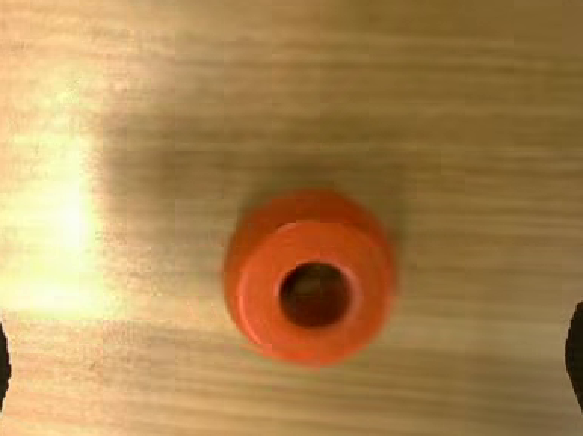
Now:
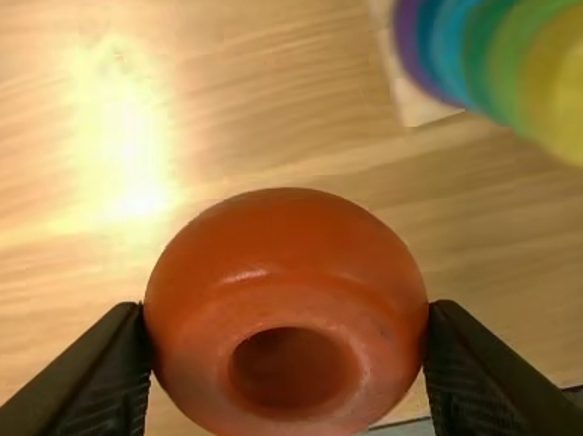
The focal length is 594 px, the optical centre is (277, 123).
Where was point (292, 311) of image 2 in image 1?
moved
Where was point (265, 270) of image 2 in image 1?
moved
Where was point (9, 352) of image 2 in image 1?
out of view
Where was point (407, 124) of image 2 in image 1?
out of view
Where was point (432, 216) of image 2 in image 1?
out of view
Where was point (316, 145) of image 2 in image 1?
out of view
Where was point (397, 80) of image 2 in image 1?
out of view
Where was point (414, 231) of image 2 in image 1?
out of view
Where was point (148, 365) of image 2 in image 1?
on the gripper
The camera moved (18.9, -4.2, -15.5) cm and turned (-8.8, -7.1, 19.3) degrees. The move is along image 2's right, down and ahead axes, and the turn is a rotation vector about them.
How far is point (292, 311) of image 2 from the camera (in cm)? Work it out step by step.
In image 1: it moved, so can't triangulate
Depth by eye ~ 8.4 cm
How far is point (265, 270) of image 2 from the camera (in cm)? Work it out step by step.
In image 1: it moved, so can't triangulate
Depth by eye ~ 8.4 cm
